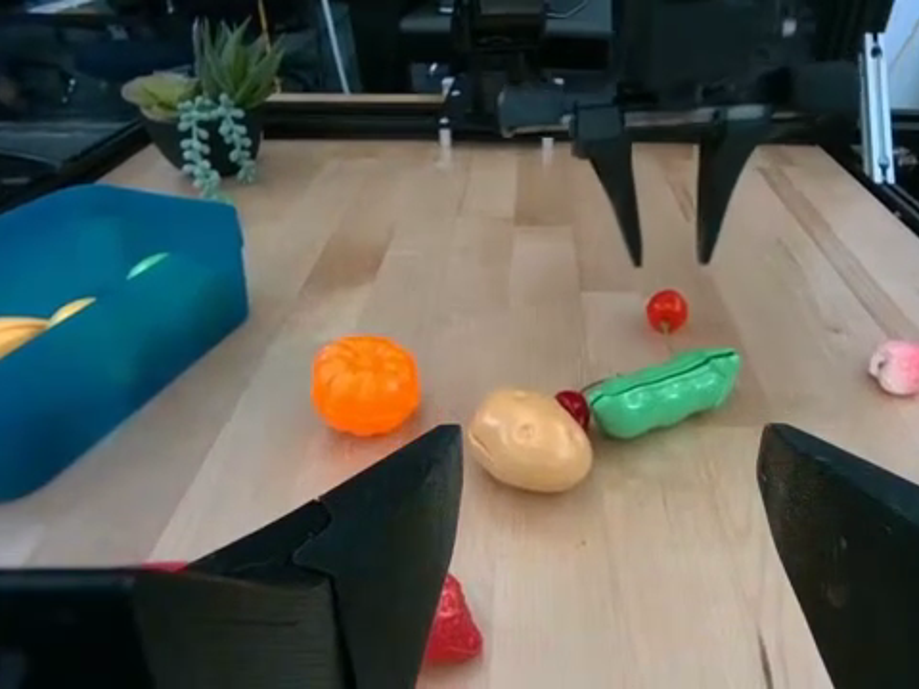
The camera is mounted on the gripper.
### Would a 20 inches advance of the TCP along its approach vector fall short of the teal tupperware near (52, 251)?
no

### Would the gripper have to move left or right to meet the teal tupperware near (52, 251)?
left

